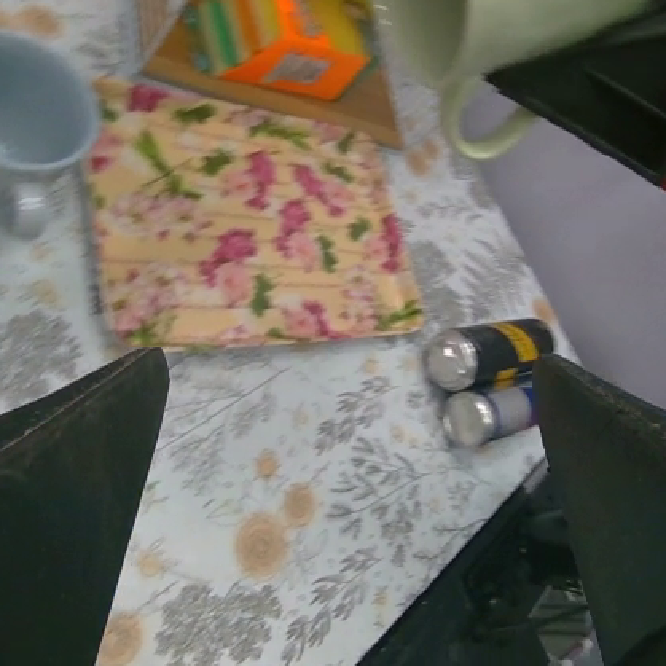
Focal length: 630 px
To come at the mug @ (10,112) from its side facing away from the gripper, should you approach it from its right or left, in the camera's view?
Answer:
left
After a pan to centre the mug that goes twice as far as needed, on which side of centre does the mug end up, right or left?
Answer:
right
